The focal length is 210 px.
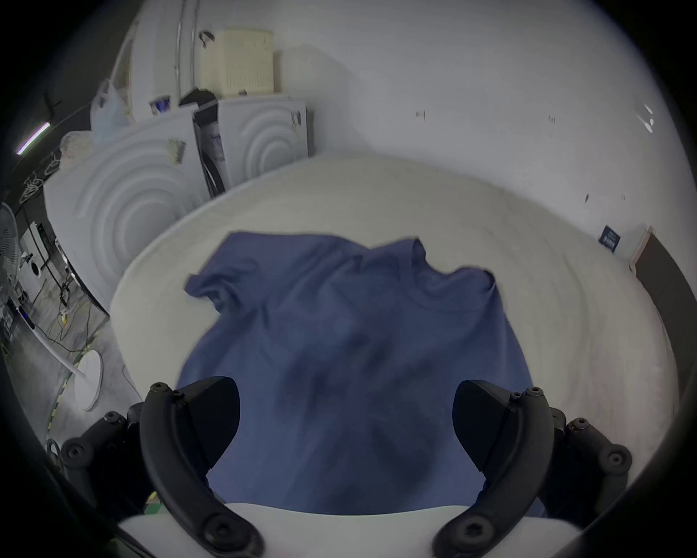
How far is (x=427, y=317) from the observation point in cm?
23.8

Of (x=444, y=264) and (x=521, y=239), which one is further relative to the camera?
(x=521, y=239)

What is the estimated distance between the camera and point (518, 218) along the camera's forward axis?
475 mm

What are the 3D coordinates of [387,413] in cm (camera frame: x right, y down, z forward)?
(3.5, 12.2, 16.2)

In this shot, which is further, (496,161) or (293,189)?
(496,161)

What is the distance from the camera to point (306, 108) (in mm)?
918

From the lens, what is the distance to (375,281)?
0.911 feet

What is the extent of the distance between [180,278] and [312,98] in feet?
3.993

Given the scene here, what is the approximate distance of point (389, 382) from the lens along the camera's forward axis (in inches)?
7.23

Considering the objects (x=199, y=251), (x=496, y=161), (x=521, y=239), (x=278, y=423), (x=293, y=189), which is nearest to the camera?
(x=278, y=423)

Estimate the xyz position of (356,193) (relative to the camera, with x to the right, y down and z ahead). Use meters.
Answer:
(0.019, -0.217, 0.489)

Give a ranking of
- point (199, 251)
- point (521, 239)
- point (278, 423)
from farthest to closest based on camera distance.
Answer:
1. point (521, 239)
2. point (199, 251)
3. point (278, 423)

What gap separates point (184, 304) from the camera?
245mm

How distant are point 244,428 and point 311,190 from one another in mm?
513

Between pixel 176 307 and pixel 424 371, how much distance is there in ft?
1.130

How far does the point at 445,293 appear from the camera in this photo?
10.35 inches

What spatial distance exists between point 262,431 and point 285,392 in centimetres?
4.6

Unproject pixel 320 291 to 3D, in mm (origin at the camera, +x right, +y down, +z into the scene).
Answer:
(-37, 15, 265)

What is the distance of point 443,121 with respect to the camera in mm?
721

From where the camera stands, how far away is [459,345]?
0.209 m

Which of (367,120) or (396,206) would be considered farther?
(367,120)

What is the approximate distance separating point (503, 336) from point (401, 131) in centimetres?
103.9

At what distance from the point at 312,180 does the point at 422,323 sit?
20.67 inches
